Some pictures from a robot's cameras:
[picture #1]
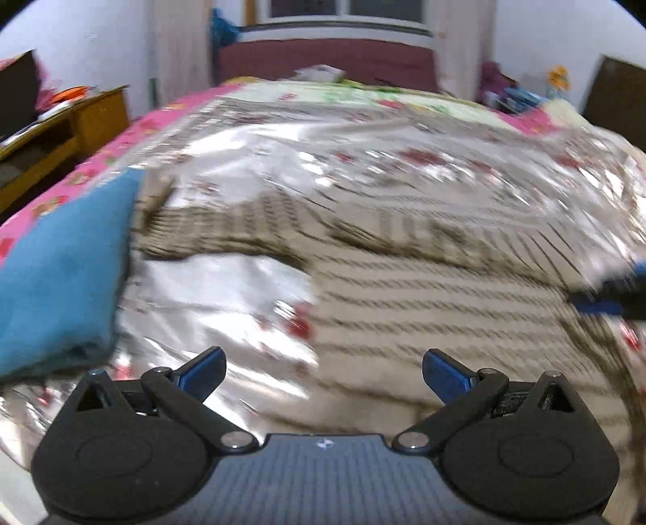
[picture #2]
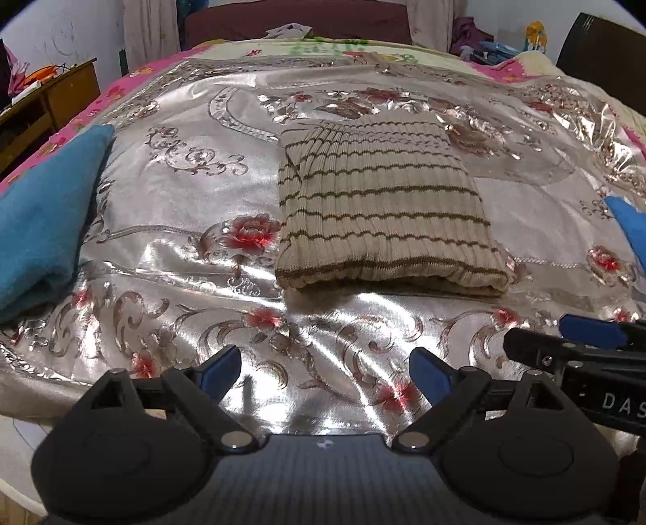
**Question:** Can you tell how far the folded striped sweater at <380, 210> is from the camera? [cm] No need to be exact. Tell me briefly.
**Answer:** About 23 cm.

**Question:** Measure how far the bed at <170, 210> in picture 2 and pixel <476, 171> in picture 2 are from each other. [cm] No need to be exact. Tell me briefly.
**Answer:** Around 36 cm.

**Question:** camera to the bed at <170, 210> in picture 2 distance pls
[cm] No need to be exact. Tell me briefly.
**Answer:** It's roughly 26 cm from the lens.

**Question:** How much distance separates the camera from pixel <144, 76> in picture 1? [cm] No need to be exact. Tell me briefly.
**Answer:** The camera is 161 cm from pixel <144, 76> in picture 1.

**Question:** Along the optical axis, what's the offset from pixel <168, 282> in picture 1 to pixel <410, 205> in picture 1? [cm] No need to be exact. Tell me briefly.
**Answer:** 11 cm behind.

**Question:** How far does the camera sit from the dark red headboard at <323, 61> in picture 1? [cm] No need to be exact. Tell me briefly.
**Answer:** Maybe 168 cm.

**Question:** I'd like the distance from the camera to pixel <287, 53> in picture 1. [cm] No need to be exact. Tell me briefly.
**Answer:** 169 cm, roughly.

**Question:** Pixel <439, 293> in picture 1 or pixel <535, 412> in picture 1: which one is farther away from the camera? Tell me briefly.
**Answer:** Pixel <439, 293> in picture 1.

